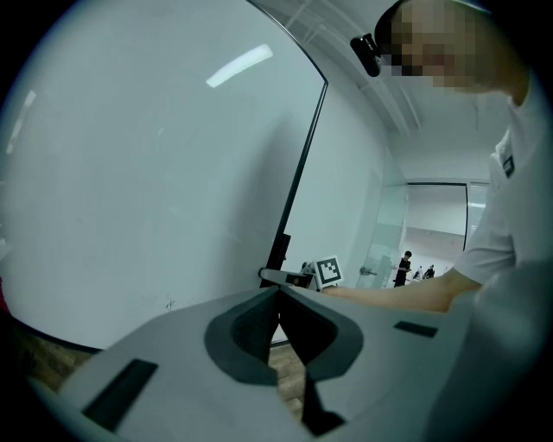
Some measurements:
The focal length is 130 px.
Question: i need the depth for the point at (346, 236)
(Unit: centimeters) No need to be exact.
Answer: 115 cm.

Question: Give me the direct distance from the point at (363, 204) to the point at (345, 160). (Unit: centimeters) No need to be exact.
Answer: 51 cm.

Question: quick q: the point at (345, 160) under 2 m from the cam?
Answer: Yep.

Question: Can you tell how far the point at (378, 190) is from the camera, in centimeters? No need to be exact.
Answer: 137 cm.

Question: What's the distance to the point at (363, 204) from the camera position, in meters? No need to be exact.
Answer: 1.24 m.

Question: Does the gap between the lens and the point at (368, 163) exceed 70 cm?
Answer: Yep.

